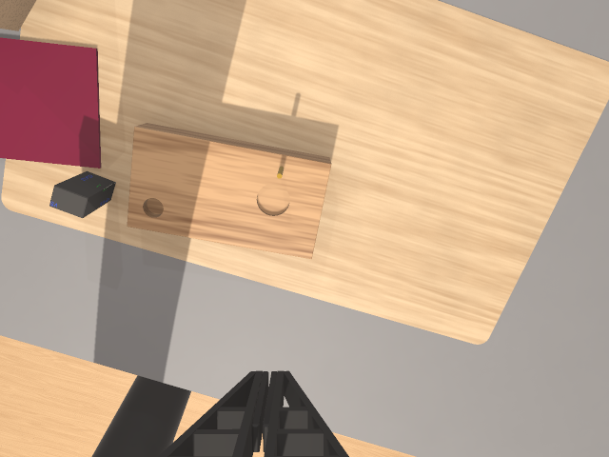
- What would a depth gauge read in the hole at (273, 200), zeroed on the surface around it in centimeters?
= 0.4
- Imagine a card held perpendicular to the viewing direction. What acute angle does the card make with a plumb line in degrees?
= 72
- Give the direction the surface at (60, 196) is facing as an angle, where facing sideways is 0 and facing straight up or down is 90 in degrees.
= 90
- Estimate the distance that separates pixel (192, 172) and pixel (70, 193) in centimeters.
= 10.4
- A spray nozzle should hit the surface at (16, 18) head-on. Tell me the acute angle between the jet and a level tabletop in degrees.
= 0
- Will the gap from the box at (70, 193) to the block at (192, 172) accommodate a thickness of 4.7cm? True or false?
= False
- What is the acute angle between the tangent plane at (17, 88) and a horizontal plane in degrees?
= 0
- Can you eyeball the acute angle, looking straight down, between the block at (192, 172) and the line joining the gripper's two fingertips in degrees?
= 11
